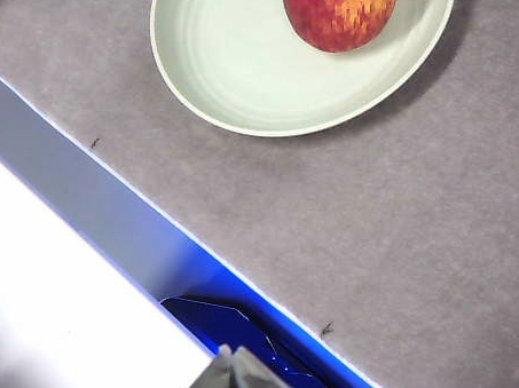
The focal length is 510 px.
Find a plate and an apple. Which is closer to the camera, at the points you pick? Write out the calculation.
Plate: pixel (235, 71), depth ≈ 36.5 cm
Apple: pixel (338, 15), depth ≈ 29.7 cm
Depths: 29.7 < 36.5
Closer: apple
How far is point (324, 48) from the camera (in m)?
0.328
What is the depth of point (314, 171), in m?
0.336
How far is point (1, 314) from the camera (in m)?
0.379
